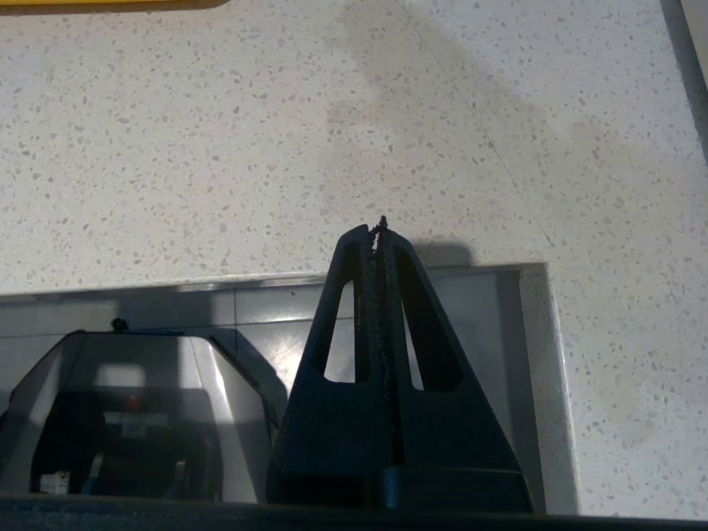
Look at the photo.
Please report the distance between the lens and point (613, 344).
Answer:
about 24.6cm
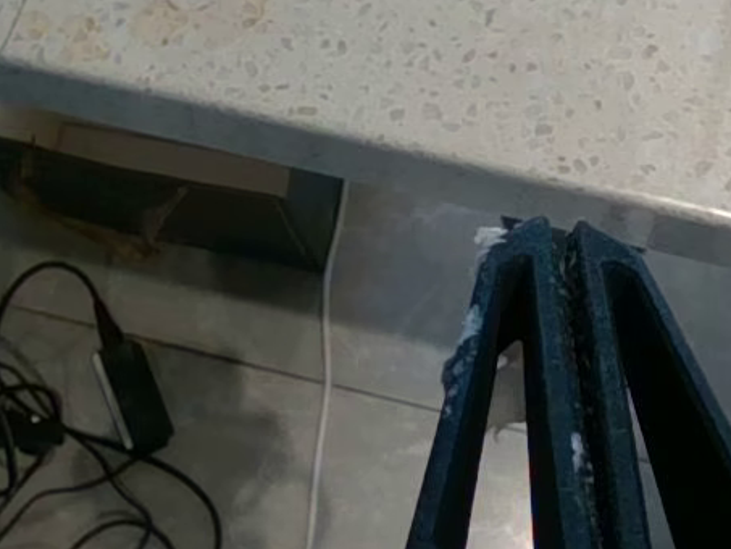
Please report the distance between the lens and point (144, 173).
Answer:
about 94.4cm
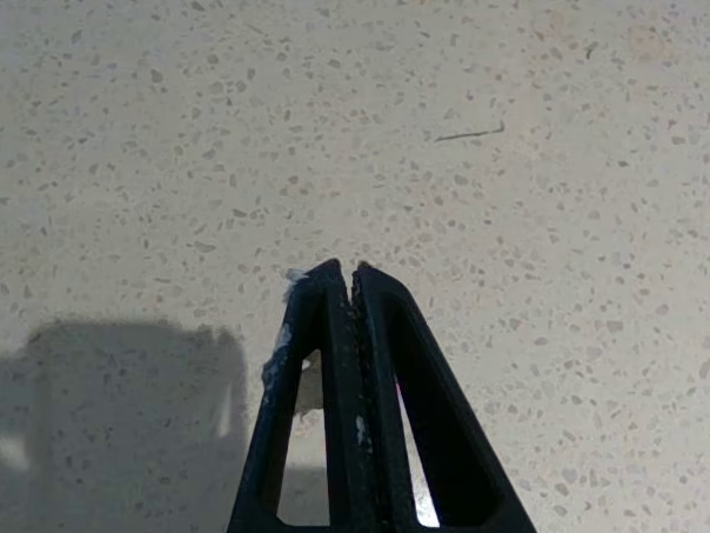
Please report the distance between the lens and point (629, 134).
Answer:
about 28.9cm
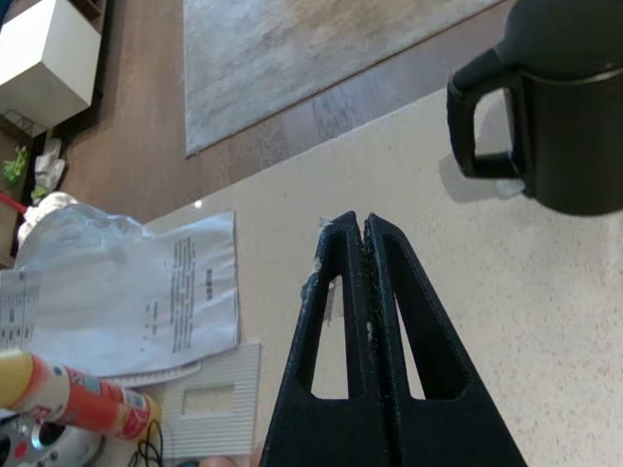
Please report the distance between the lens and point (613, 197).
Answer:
about 48.1cm
